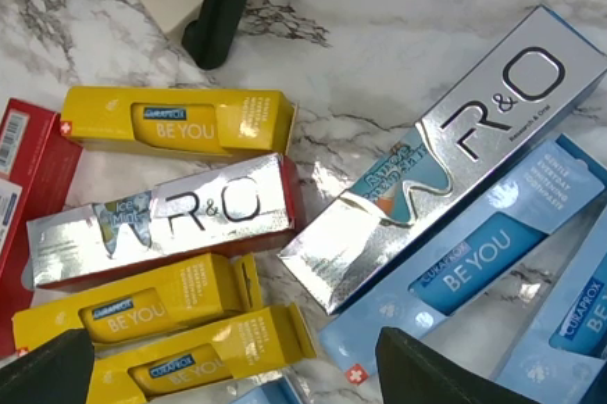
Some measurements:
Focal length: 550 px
If a hand at the photo's centre reaches for the light blue cardboard toothpaste box at (x=557, y=179), does it go right or left?
right
If a hand at the photo's centre retreats from the light blue cardboard toothpaste box at (x=557, y=179), does it go right or left?
left
